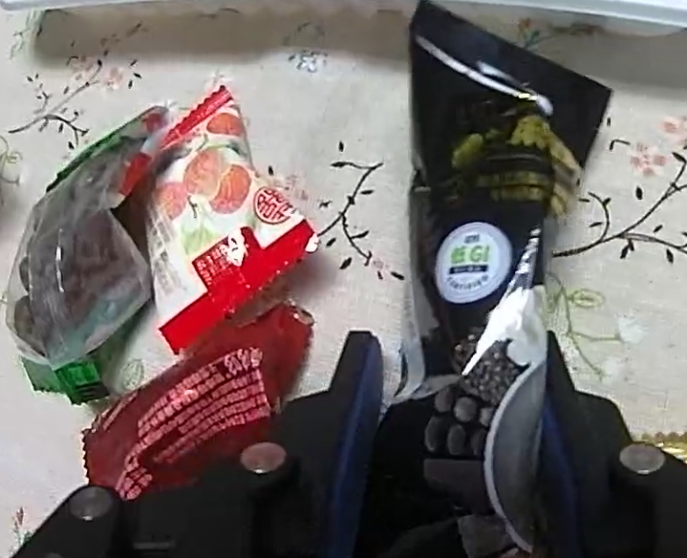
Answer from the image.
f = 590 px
Input: What's the depth of the spot at column 424, row 231 in this frame? A rough figure will do. Say it as you would aloud.
Output: one hundred six millimetres
Input: I wonder if the spot at column 605, row 198 is further away from the camera than the spot at column 465, row 296. (yes/no)
Output: yes
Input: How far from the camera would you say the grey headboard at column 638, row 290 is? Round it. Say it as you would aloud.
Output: not in frame
Input: Point to the long black snack packet.
Output: column 490, row 198
Input: Find the strawberry-print bag and give the pixel.
Output: column 223, row 207
